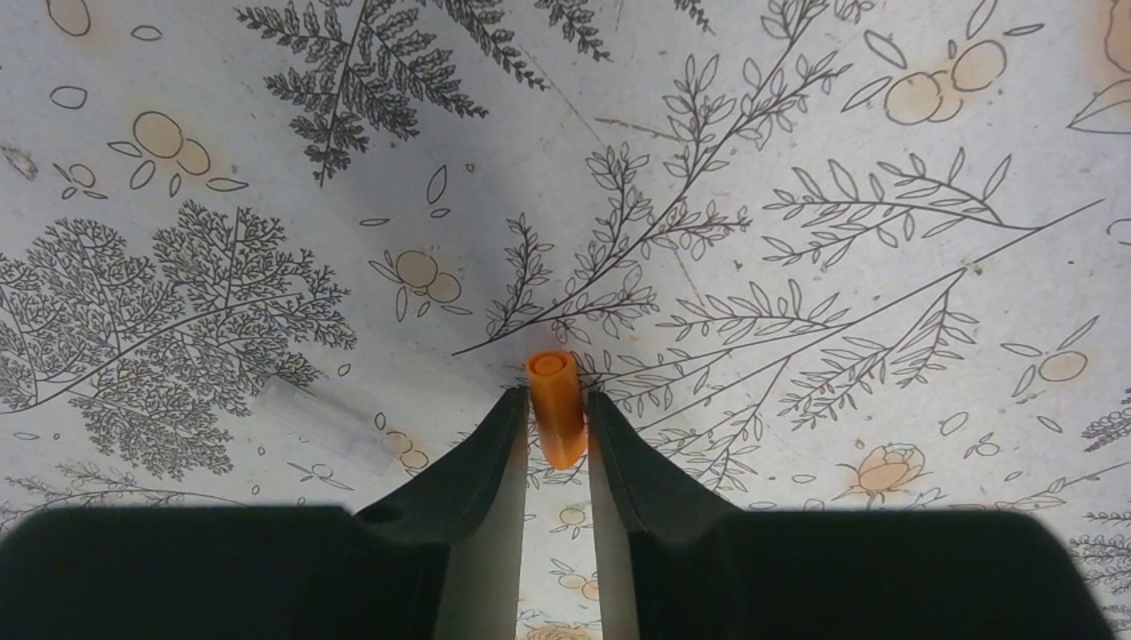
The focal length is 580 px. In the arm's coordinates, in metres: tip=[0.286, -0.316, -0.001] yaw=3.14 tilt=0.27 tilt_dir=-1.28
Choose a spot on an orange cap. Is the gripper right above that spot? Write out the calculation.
Orange cap: pixel (551, 367)
Going straight down, the gripper lands at: (560, 398)
Gap right in the image: about -0.002 m
Gap up in the image: about 0.013 m
Image right, in the arm's axes = (cos(yaw), sin(yaw)) = (cos(3.14), sin(3.14)) = (-1.000, 0.002)
Image up, in the arm's axes = (-sin(yaw), cos(yaw)) = (-0.002, -1.000)
Move = gap right * image right + gap up * image up = -0.002 * (-1.000, 0.002) + 0.013 * (-0.002, -1.000) = (0.002, -0.013) m
Target = tip + move = (0.286, -0.316) + (0.002, -0.013) = (0.288, -0.329) m
Distance to move = sqrt(0.002^2 + (-0.013)^2) = 0.013 m
Lined up (within 0.02 m)? 0.013 < 0.02, so yes
